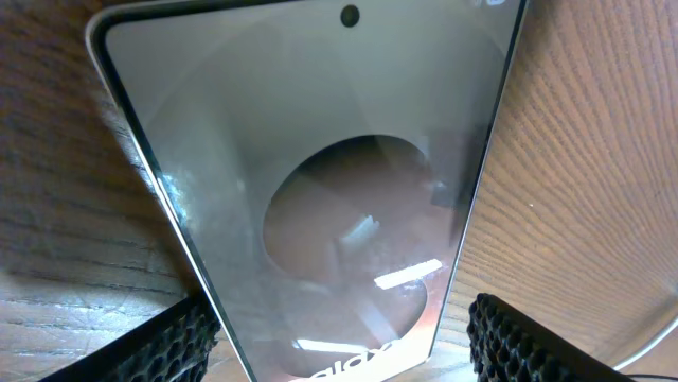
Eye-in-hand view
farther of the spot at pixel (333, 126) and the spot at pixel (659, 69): The spot at pixel (659, 69).
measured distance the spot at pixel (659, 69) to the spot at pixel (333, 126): 13.0 cm.
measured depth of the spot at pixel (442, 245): 11.1 cm.
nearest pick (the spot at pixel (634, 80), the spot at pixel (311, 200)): The spot at pixel (311, 200).
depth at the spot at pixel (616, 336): 44.1 cm.
